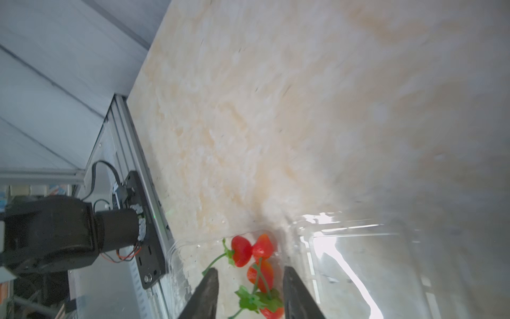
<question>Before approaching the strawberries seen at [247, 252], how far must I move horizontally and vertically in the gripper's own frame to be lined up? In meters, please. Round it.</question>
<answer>Move the gripper 0.01 m left and 0.06 m down.</answer>
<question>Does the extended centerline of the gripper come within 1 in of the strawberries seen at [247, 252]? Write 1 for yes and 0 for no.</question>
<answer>0</answer>
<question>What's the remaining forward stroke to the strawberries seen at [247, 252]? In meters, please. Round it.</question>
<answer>Still 0.05 m.</answer>
